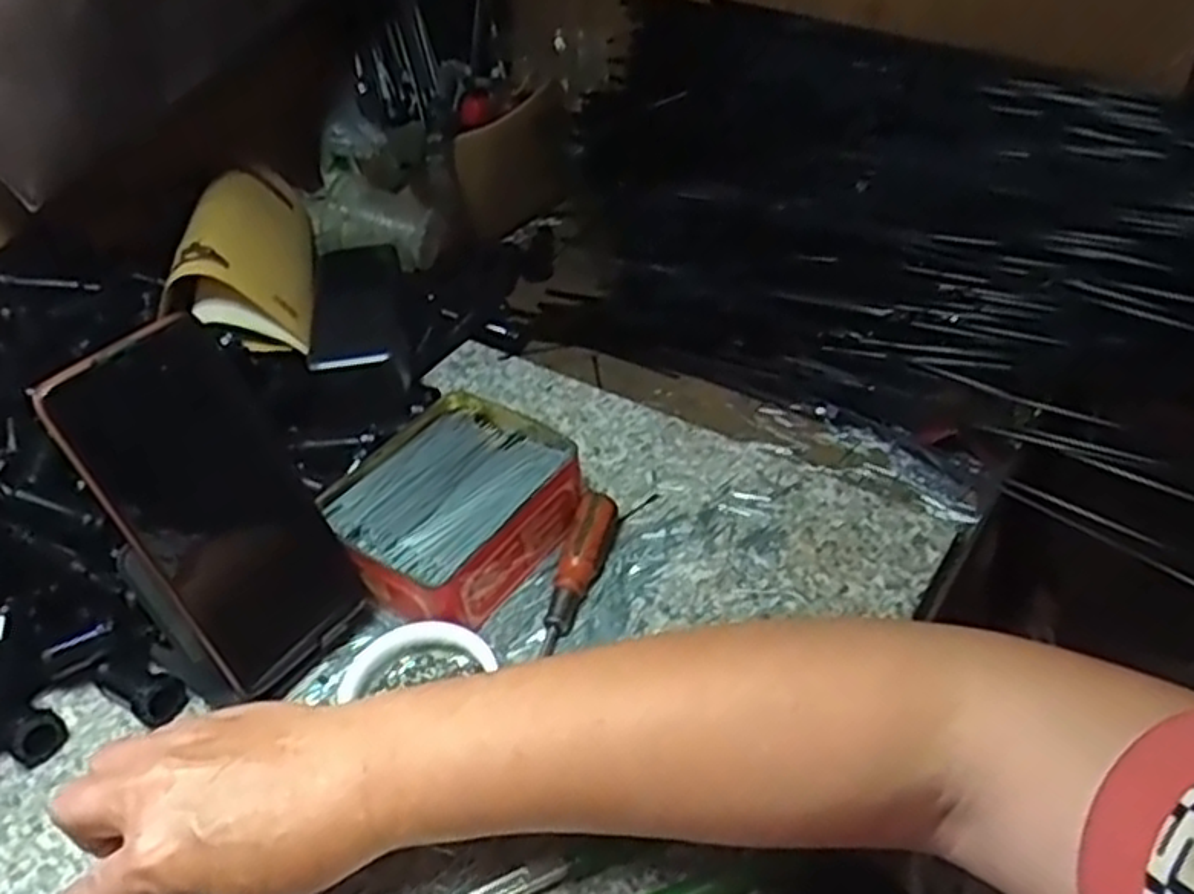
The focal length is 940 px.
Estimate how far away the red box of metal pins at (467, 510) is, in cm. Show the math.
Endpoints: (374, 598), (572, 440)
True size ≈ 13.8 cm
Size in the image = √((572 − 374)² + (598 − 440)²) = 253 px
Distance = focal length × true size ÷ size in the image = 940 × 13.8 ÷ 253 = 51.3 cm
